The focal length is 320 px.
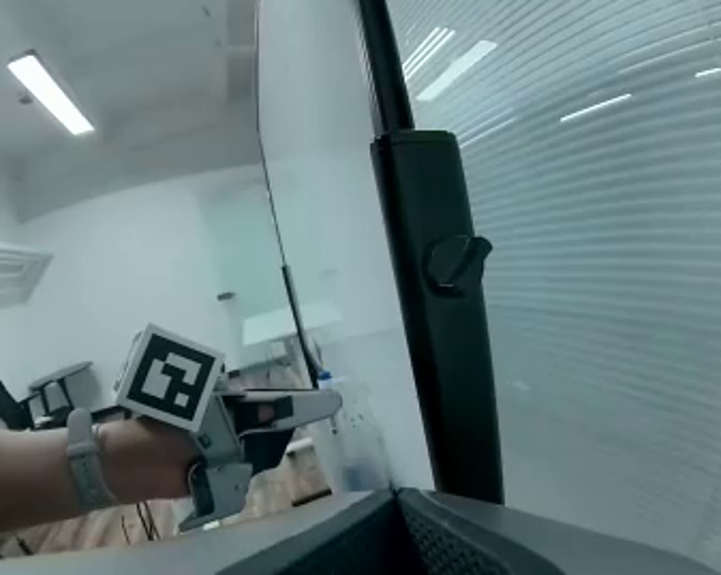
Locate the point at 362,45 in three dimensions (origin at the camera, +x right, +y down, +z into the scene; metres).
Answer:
(-0.002, -0.124, 0.149)

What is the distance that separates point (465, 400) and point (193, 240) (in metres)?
3.962

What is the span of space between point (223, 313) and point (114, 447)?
370.3cm

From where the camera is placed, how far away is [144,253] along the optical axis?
132.64 inches

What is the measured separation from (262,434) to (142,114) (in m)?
4.478

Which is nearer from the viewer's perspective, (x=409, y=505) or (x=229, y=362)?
(x=409, y=505)

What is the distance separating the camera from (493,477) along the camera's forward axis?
0.147 m

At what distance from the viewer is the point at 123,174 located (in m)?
3.291

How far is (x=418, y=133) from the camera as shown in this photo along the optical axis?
134 mm

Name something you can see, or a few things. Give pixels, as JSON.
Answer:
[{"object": "window blinds", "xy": [689, 206]}]

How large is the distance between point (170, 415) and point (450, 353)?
199 millimetres

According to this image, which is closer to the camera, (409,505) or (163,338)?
(409,505)

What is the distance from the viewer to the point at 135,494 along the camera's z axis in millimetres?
203

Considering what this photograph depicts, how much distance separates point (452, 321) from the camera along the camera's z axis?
0.454ft

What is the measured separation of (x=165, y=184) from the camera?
345.2 centimetres

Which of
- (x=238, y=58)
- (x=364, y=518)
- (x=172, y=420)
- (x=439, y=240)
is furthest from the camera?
(x=238, y=58)

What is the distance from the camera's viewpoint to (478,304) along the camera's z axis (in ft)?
0.461

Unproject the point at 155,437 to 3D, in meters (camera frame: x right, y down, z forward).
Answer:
(-0.160, 0.108, 0.214)
